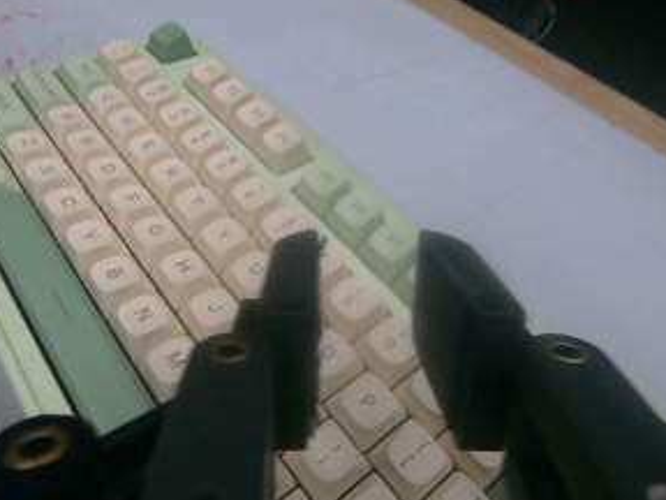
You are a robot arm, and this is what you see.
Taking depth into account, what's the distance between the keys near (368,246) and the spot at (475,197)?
approximately 109 mm
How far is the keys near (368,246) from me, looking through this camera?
approximately 178 mm
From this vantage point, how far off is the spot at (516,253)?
approximately 243 mm
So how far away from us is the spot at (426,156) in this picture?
approximately 281 mm
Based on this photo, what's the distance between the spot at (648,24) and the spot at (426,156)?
approximately 1454 mm
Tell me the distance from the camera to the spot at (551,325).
approximately 217 mm
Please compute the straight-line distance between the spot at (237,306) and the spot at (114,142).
approximately 97 mm
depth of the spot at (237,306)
approximately 158 mm
